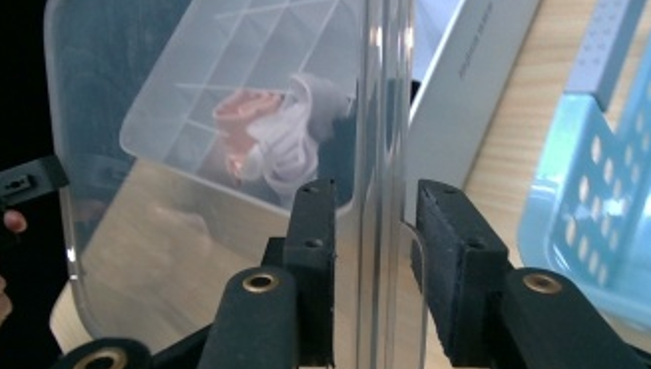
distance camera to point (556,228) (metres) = 0.129
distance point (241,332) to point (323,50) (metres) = 0.130
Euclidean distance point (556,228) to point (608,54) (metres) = 0.061
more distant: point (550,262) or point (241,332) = point (550,262)
